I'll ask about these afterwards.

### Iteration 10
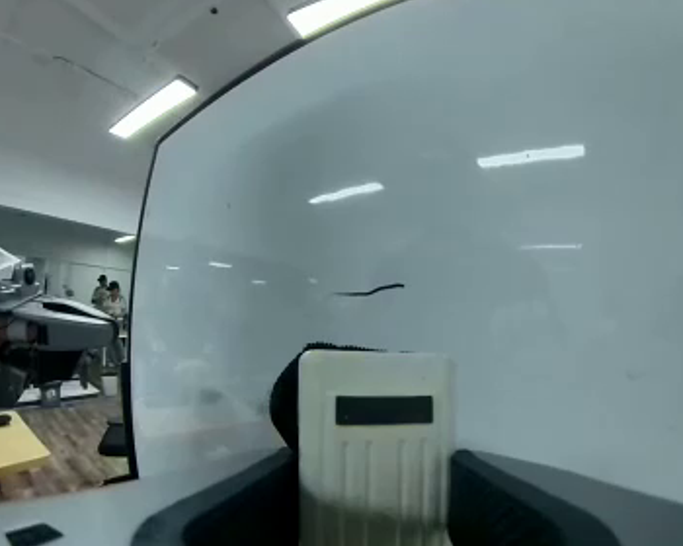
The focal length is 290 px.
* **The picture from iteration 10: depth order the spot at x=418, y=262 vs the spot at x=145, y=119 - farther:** spot at x=145, y=119
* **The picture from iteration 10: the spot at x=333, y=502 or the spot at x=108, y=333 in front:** spot at x=333, y=502

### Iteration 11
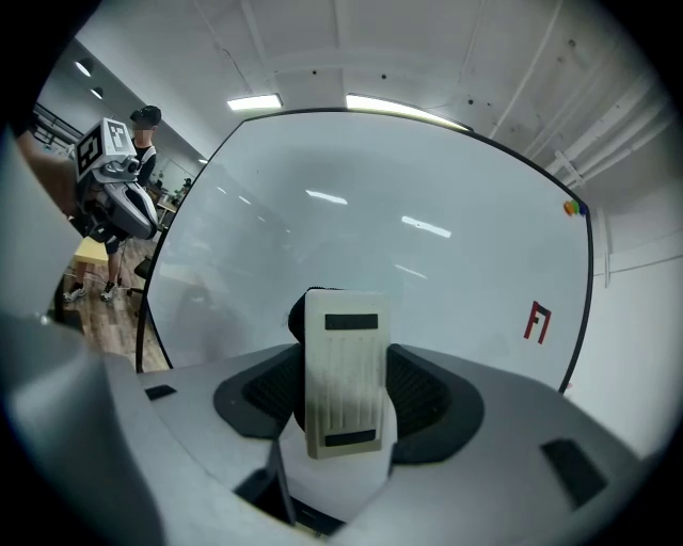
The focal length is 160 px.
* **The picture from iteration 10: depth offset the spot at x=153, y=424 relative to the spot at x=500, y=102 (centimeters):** 29.2
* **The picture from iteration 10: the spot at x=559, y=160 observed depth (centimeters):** 19.9
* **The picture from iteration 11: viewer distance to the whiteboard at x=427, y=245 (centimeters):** 21.6
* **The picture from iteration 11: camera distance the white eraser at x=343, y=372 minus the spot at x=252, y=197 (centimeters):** -24.9
